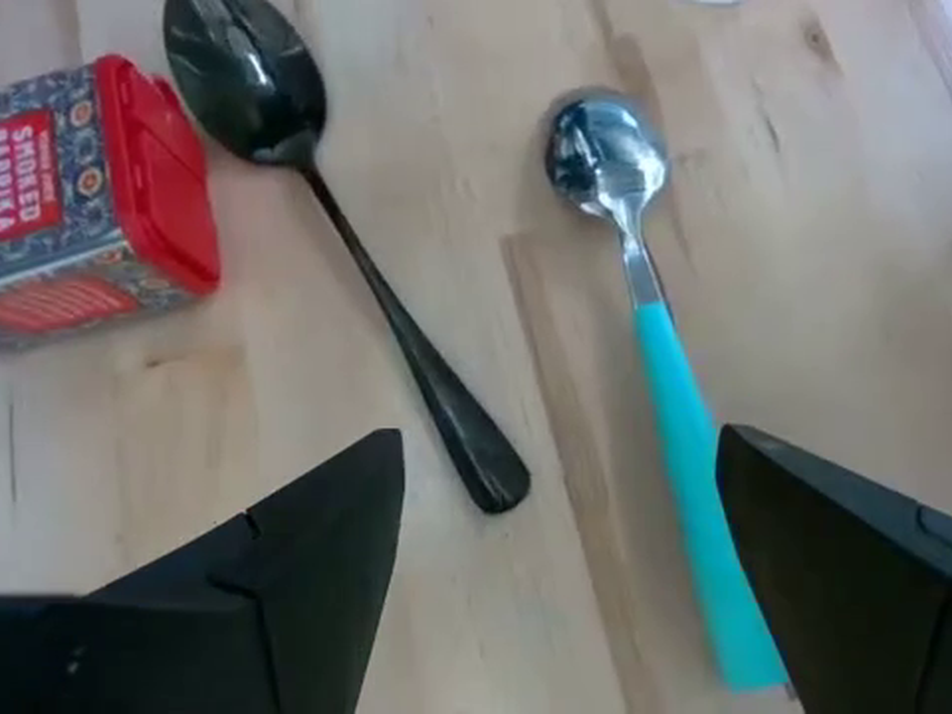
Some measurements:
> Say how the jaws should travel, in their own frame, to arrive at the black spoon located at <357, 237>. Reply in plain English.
Looks like 6.3 cm to the left, 1.6 cm up and 11.9 cm forward.
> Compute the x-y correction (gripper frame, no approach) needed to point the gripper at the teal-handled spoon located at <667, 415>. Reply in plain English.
To center the teal-handled spoon located at <667, 415> on the tool axis, the gripper moves 3.4 cm to the right and 2.7 cm down.
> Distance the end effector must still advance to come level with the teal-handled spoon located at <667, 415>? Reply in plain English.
Approx. 7.3 cm.
